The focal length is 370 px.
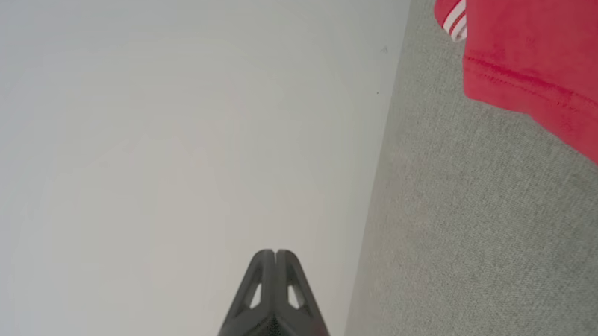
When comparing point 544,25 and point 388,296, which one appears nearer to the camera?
point 544,25

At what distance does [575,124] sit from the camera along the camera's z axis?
144 millimetres

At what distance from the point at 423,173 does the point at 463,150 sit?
54 mm

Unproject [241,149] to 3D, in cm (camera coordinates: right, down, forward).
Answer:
(-9.6, -3.0, 61.0)

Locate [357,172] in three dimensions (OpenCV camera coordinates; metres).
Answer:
(0.100, 0.009, 0.653)

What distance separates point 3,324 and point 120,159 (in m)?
0.446

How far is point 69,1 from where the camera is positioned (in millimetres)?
487

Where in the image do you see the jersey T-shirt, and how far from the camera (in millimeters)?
(578, 25), 136 millimeters

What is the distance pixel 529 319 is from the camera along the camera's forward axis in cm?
17.7

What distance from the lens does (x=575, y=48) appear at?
138 millimetres

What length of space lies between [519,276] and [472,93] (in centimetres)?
9.4

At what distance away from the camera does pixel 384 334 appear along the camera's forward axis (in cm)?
35.5

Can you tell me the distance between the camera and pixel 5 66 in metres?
0.503

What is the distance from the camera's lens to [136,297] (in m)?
0.678

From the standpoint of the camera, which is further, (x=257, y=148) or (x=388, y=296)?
(x=257, y=148)

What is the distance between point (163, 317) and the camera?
70.4cm

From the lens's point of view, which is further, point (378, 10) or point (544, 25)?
point (378, 10)

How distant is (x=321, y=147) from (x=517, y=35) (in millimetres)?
472
